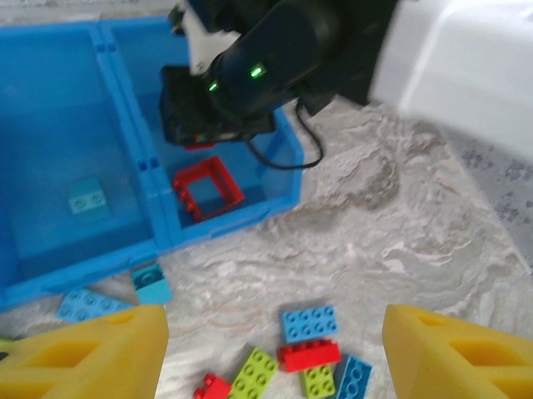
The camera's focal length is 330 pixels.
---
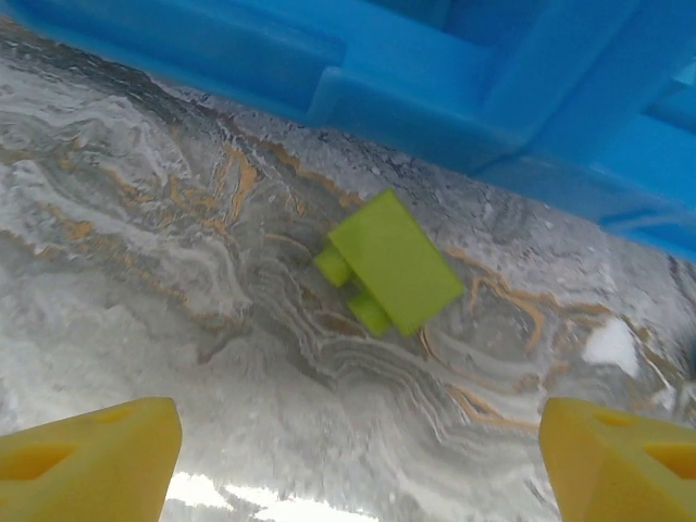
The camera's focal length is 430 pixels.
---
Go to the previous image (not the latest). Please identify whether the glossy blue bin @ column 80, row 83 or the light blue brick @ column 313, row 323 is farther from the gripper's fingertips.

the glossy blue bin

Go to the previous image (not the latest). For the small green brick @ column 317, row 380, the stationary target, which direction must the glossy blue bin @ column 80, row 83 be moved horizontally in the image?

right

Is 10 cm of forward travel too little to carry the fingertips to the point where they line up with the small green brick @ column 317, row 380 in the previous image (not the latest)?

yes

